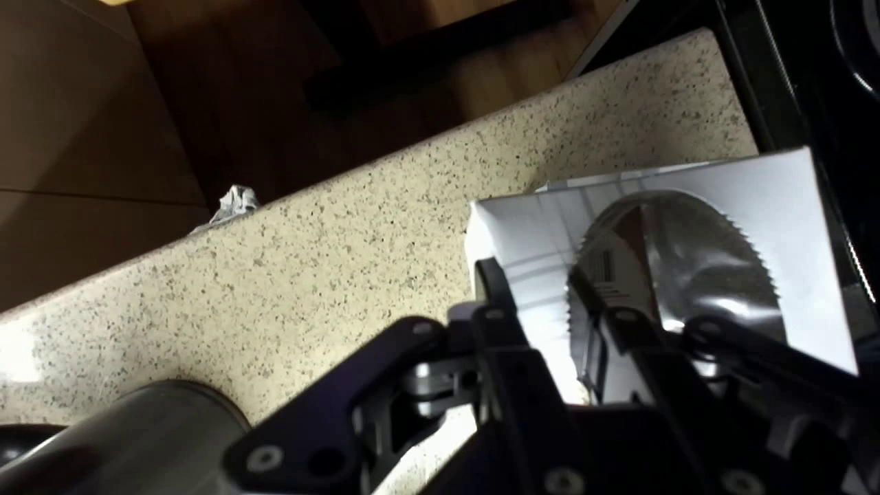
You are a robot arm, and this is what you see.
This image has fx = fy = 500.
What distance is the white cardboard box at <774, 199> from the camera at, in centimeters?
16.5 cm
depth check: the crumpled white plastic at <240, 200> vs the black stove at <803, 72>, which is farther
the crumpled white plastic
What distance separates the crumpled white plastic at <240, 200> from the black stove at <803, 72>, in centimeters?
51.9 cm
